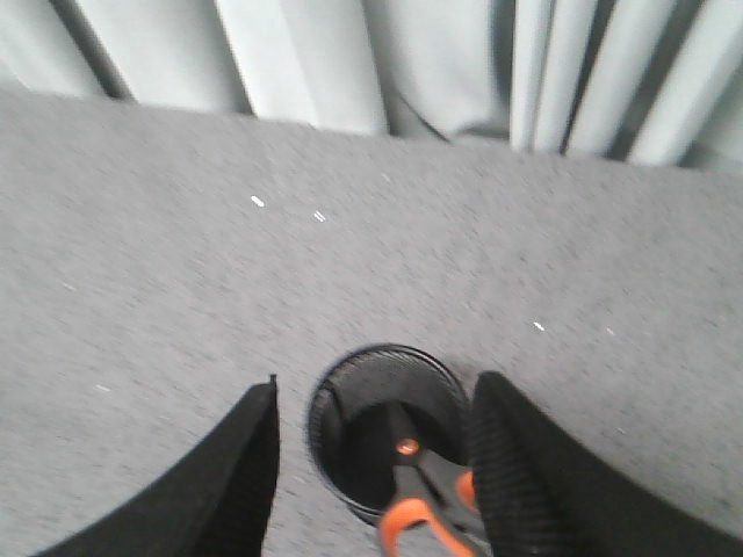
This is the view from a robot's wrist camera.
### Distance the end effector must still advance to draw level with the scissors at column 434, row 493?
0.114 meters

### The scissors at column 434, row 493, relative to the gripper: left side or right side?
right

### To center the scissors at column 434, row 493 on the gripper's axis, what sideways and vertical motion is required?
0.028 meters right; 0.122 meters down

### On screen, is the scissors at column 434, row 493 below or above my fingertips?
below

